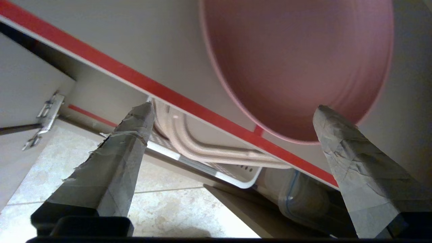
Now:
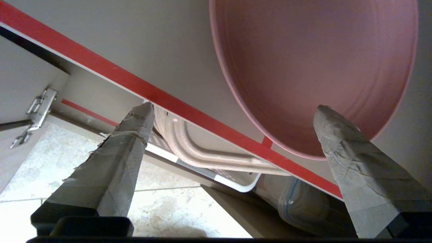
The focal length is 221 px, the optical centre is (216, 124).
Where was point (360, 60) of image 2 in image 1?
[343, 55]
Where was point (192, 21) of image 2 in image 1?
[187, 24]
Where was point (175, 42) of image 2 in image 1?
[172, 42]
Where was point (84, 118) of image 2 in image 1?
[90, 122]
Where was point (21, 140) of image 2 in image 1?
[31, 143]
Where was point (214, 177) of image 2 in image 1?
[215, 174]
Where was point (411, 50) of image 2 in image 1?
[388, 44]
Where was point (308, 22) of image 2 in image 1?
[292, 21]
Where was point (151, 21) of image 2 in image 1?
[151, 25]
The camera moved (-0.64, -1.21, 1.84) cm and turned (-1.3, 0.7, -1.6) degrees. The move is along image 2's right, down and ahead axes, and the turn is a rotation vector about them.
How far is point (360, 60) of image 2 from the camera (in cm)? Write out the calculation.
Match in image 1: (343, 55)
Lens distortion: small
Without the rotation = (343, 55) rotated by (1.3, -0.7, 1.6) degrees = (342, 54)
Parallax in x = 342 − 360 = -18 px
Pixels from centre = 342 − 216 = 126 px
Depth = (focal length × move right − pixels from centre × move ahead) ÷ parallax = (221 × (-0.64) − 126 × 1.84) ÷ (-18) = (-141.44 − 231.84) ÷ (-18) = -373.28 ÷ (-18) = 20.7 cm
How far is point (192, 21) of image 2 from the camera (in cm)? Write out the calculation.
Match in image 1: (187, 24)
Lens distortion: small
Without the rotation = (187, 24) rotated by (1.3, -0.7, 1.6) degrees = (187, 17)
Parallax in x = 187 − 192 = -5 px, too small to triangulate
Depth ≈ 14.1 cm
